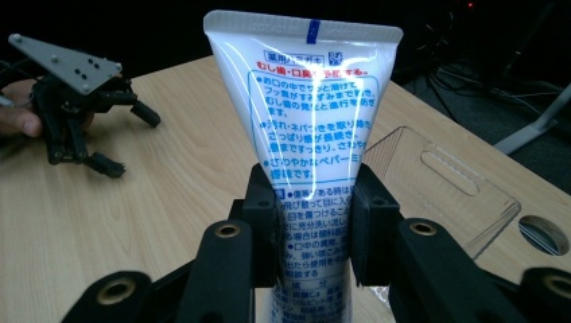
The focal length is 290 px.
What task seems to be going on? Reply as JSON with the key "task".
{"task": "gripping a tube"}
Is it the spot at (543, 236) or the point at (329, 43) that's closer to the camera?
point at (329, 43)
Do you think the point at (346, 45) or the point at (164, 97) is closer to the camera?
point at (346, 45)
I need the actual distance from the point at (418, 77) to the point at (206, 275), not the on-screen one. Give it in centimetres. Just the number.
198.5
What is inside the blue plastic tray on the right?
The tray is clear, not blue.
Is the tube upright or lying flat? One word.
Upright
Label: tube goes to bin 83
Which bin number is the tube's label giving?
The label gives bin 83 for the tube.
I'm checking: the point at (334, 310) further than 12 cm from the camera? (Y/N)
N.
